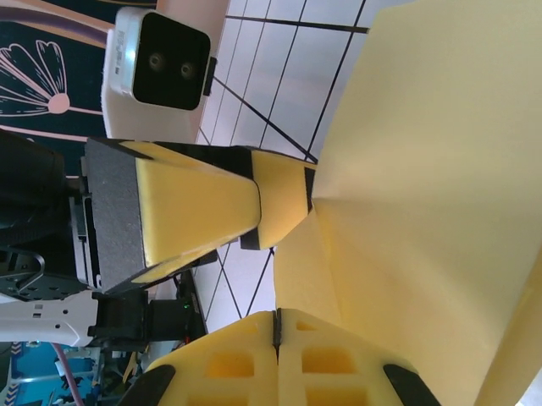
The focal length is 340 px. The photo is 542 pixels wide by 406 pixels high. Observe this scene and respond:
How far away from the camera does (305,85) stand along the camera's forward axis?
11.90 inches

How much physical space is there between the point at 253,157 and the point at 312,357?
13.1 cm

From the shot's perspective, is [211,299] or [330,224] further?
[211,299]

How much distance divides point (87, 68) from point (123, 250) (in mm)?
602

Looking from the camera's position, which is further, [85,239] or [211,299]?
[211,299]

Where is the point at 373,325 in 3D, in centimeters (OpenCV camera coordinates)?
(4.0, 4.6, 12.8)

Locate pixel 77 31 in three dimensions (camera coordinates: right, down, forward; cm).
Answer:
(-32.4, -29.4, 55.5)

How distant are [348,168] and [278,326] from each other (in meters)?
0.084

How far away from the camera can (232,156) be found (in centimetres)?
19.1

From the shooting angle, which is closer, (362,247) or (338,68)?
(362,247)

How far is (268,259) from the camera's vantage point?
1.078 ft

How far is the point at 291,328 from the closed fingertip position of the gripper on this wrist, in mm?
17

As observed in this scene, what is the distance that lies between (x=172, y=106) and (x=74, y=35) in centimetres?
52.5

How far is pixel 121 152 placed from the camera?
0.359 ft

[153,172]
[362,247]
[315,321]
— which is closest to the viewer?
[315,321]

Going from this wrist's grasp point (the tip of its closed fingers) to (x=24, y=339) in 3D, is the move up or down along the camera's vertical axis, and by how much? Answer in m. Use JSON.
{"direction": "down", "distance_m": 0.124}

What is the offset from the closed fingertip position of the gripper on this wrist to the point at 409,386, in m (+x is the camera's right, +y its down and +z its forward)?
(0.021, -0.004, -0.037)

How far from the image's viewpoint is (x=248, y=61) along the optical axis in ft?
1.458

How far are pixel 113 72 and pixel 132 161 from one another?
83 mm

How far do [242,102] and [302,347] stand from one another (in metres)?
0.416

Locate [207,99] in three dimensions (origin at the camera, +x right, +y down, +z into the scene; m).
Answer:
(-0.118, -0.199, 0.619)

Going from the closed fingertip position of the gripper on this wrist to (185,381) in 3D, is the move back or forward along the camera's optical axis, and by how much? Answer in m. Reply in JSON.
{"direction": "back", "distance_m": 0.034}

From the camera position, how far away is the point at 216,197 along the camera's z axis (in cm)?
10.8

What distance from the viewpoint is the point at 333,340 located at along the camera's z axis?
0.072 m

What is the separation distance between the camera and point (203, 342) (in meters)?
0.071

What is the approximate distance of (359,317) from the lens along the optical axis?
0.131 metres

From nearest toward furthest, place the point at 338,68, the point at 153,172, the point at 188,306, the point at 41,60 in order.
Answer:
the point at 153,172
the point at 338,68
the point at 188,306
the point at 41,60
